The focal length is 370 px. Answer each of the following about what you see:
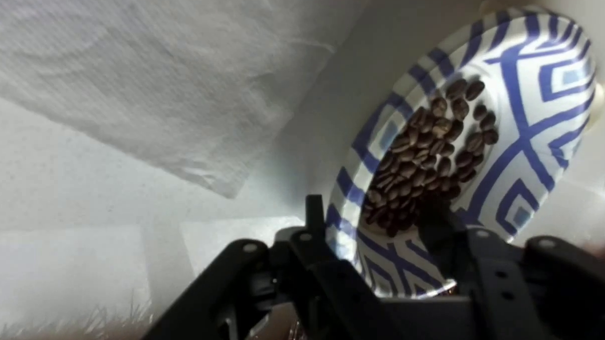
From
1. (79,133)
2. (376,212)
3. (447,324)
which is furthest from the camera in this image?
(376,212)

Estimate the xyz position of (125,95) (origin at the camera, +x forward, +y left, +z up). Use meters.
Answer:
(0.113, 0.054, 0.023)

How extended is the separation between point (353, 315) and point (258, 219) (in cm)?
8.9

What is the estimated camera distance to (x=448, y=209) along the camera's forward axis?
145mm

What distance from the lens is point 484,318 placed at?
82mm

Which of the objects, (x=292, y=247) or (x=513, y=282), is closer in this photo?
(x=513, y=282)

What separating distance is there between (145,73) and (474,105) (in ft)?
0.50

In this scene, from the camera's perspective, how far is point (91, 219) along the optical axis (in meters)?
0.13

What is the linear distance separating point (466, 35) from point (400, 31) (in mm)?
34

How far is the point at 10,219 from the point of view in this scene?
0.12 meters

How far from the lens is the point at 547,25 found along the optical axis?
0.419ft

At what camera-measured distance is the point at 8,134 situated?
106mm

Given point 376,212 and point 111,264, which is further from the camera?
point 376,212

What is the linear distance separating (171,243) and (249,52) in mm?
83

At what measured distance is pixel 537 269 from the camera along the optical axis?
114 mm

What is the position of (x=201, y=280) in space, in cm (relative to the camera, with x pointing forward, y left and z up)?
(10.1, 2.8, -3.1)

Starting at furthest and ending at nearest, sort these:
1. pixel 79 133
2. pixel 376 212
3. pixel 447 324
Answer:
pixel 376 212 → pixel 79 133 → pixel 447 324

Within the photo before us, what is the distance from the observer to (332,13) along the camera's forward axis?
129mm

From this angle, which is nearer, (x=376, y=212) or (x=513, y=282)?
(x=513, y=282)

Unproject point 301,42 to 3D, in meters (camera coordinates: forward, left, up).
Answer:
(0.129, 0.001, 0.045)

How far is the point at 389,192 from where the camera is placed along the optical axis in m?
0.18

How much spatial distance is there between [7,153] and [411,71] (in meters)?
0.12

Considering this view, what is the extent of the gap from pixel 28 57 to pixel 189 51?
41 millimetres
